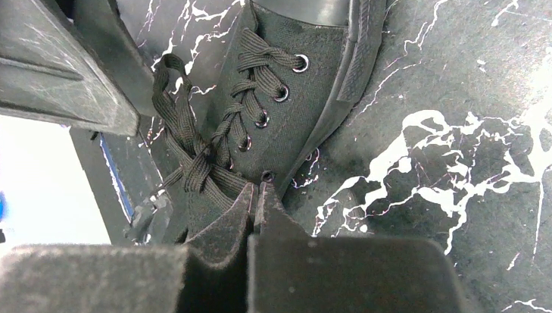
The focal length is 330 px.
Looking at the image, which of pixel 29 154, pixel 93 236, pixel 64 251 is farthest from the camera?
pixel 29 154

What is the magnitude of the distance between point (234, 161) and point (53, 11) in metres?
0.11

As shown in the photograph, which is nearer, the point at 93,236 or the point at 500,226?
the point at 500,226

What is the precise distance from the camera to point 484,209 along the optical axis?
0.497 feet

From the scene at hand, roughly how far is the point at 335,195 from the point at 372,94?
0.06 metres

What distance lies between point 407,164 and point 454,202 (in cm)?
2.9

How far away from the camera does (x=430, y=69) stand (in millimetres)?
163

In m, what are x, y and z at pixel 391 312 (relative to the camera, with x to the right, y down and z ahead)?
(0.010, 0.014, 0.029)

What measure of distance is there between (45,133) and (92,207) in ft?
0.58

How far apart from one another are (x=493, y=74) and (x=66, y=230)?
1.656 feet

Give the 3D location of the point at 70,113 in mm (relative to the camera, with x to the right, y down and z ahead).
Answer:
(-100, -21, 159)

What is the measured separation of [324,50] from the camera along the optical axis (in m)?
0.15

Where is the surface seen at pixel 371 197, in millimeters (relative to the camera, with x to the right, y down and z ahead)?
(53, 23, 184)

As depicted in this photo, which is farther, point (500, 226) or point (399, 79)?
point (399, 79)

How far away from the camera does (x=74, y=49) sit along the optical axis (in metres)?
0.15

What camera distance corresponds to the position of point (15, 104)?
15.4 cm

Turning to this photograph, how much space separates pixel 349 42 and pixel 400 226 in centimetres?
9.9

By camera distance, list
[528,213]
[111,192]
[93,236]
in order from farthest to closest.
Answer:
1. [93,236]
2. [111,192]
3. [528,213]

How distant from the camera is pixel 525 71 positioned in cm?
14.0

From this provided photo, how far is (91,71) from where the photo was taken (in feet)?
0.51

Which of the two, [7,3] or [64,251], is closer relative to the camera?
[64,251]

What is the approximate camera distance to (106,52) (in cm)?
22.1

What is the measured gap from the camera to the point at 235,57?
19.8 centimetres
